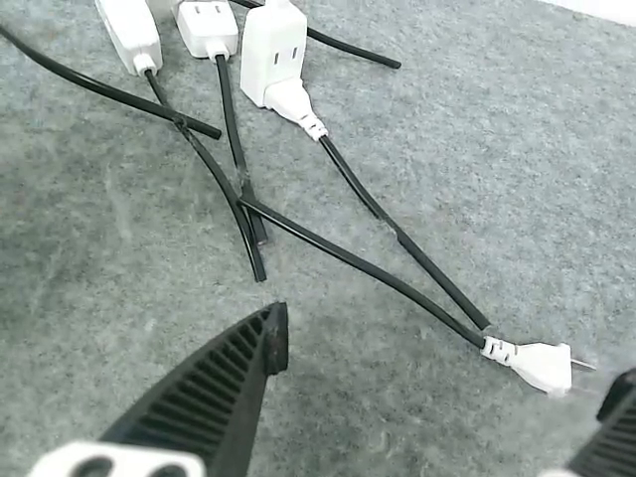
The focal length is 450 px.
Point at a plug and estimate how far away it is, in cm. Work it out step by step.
Location: (129, 20)
Edges: (112, 42), (155, 25)
Size in the image = √((155 − 112)² + (42 − 25)²) = 46 px
Physical size ≈ 2.3 cm
Distance from the camera = focal length × physical size / size in the image = 450 × 2.3 / 46 = 22.5 cm
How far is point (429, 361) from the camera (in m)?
0.189
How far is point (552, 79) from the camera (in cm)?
31.0
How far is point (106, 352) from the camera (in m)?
0.167
